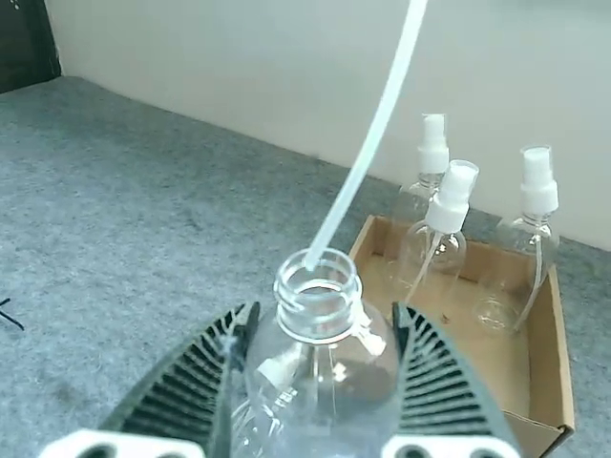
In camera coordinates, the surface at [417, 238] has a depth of 11.4in.
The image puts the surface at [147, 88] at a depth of 24.7in.
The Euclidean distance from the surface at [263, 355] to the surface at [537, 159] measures 9.1in.
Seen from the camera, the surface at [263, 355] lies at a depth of 4.4in.
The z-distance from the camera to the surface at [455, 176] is 9.8in.
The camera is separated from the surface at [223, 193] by 18.3in.
